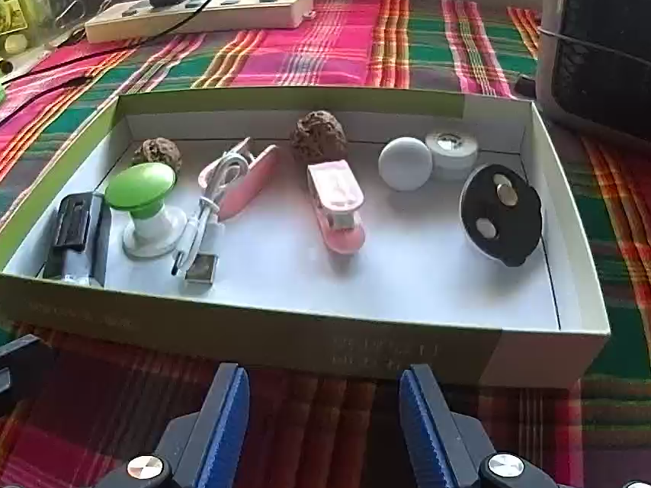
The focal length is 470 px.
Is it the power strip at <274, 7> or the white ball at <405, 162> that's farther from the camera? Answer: The power strip is farther.
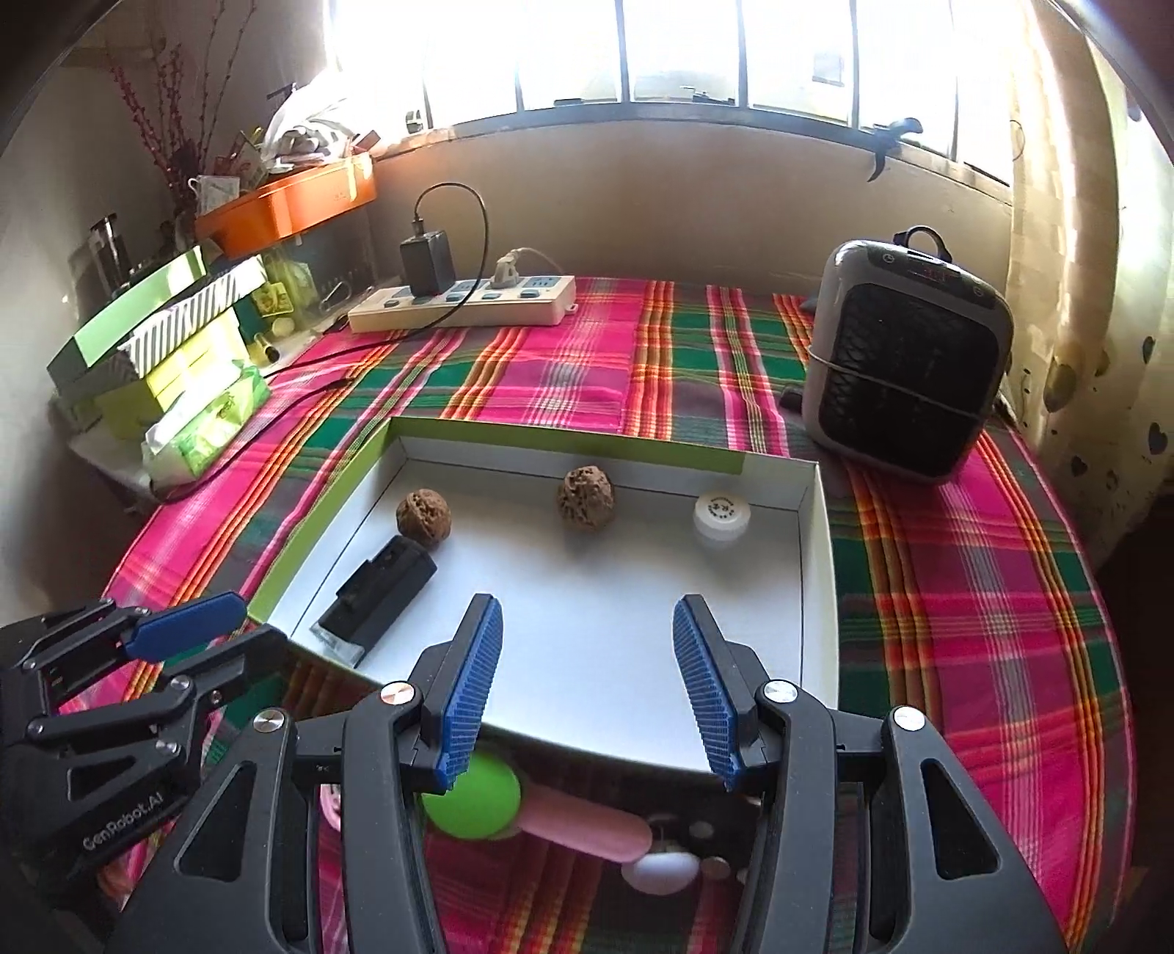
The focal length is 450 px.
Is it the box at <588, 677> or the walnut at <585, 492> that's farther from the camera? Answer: The walnut is farther.
